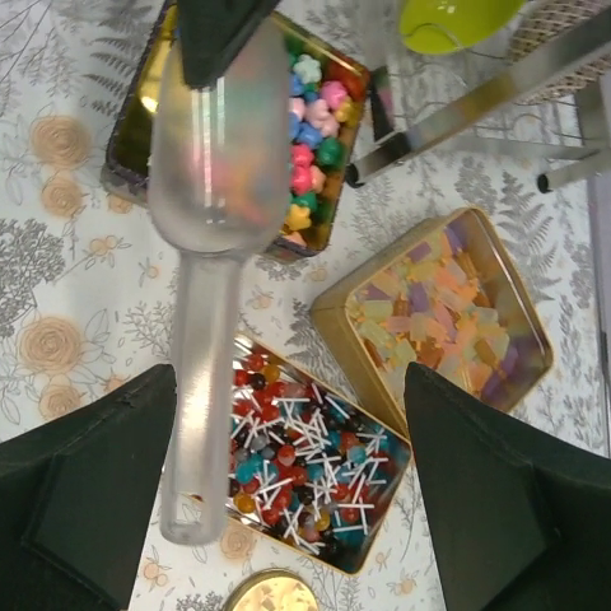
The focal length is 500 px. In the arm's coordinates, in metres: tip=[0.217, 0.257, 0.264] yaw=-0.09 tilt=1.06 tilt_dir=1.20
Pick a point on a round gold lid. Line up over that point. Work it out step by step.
Round gold lid: pixel (275, 588)
Where the gripper would land: (224, 374)
Error right in the picture ≈ 0.104 m
Error up in the picture ≈ -0.170 m
Picture right, in the arm's axes = (cos(yaw), sin(yaw)) = (cos(-0.09), sin(-0.09)) = (0.996, -0.090)
Picture up, in the arm's axes = (-sin(yaw), cos(yaw)) = (0.090, 0.996)
Move = error right · picture right + error up · picture up = 0.104 · (0.996, -0.090) + (-0.170) · (0.090, 0.996) = (0.088, -0.179) m
Target = tip + move = (0.217, 0.257) + (0.088, -0.179) = (0.305, 0.078) m
Distance to move = √(0.088² + (-0.179)²) = 0.199 m
Already lined up (within 0.02 m)? 0.199 ≥ 0.02, so no
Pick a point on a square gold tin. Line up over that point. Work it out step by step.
Square gold tin: pixel (400, 451)
Where the gripper would land: (224, 374)
Error right in the picture ≈ 0.204 m
Error up in the picture ≈ -0.066 m
Picture right, in the arm's axes = (cos(yaw), sin(yaw)) = (cos(-0.09), sin(-0.09)) = (0.996, -0.090)
Picture up, in the arm's axes = (-sin(yaw), cos(yaw)) = (0.090, 0.996)
Move = error right · picture right + error up · picture up = 0.204 · (0.996, -0.090) + (-0.066) · (0.090, 0.996) = (0.197, -0.084) m
Target = tip + move = (0.217, 0.257) + (0.197, -0.084) = (0.414, 0.173) m
Distance to move = √(0.197² + (-0.084)²) = 0.214 m
Already lined up (within 0.02 m)? 0.214 ≥ 0.02, so no
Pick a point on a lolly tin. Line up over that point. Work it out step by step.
Lolly tin: pixel (499, 355)
Where the gripper would land: (224, 374)
Error right in the picture ≈ 0.346 m
Error up in the picture ≈ 0.017 m
Picture right, in the arm's axes = (cos(yaw), sin(yaw)) = (cos(-0.09), sin(-0.09)) = (0.996, -0.090)
Picture up, in the arm's axes = (-sin(yaw), cos(yaw)) = (0.090, 0.996)
Move = error right · picture right + error up · picture up = 0.346 · (0.996, -0.090) + 0.017 · (0.090, 0.996) = (0.346, -0.014) m
Target = tip + move = (0.217, 0.257) + (0.346, -0.014) = (0.563, 0.243) m
Distance to move = √(0.346² + (-0.014)²) = 0.346 m
Already lined up (within 0.02 m)? 0.346 ≥ 0.02, so no
